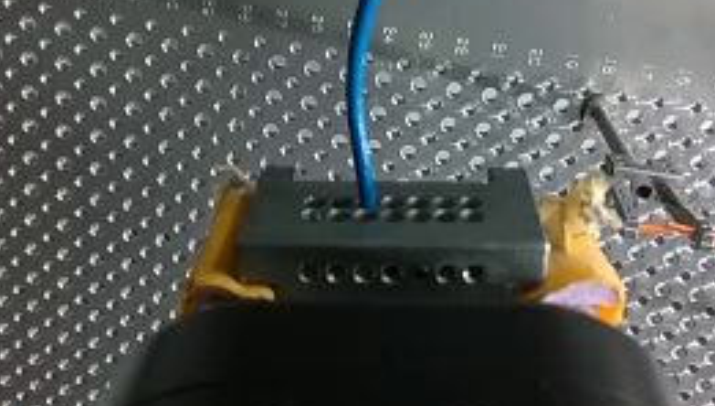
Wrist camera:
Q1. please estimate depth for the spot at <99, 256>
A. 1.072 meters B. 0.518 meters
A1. B.

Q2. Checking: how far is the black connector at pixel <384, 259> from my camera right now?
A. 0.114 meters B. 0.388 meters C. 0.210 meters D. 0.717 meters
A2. A.

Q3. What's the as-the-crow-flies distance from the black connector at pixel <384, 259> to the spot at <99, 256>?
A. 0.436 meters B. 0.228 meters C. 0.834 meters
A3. A.

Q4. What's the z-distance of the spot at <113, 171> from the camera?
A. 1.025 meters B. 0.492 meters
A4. B.

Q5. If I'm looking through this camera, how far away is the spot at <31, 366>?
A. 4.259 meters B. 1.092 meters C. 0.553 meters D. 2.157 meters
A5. C.

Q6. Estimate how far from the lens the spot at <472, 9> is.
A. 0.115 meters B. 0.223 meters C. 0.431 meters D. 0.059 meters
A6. C.

